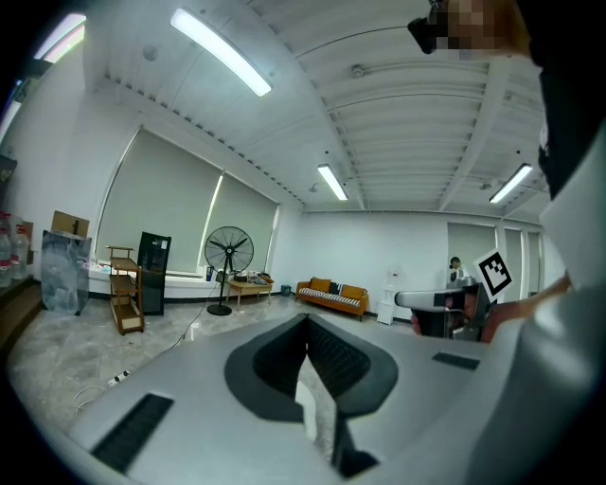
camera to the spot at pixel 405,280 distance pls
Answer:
The spot at pixel 405,280 is at a depth of 2.92 m.
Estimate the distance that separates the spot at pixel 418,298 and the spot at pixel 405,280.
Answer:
distance from the spot at pixel 418,298 to the spot at pixel 405,280 is roughly 3.63 m
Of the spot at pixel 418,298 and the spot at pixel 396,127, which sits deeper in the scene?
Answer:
Of the pair the spot at pixel 418,298 and the spot at pixel 396,127, the one farther out is the spot at pixel 396,127.
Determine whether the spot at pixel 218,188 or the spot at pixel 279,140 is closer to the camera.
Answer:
Of the two, the spot at pixel 218,188 and the spot at pixel 279,140, the one nearest the camera is the spot at pixel 279,140.
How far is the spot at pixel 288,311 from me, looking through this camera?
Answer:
The photo places the spot at pixel 288,311 at a depth of 2.87 m.
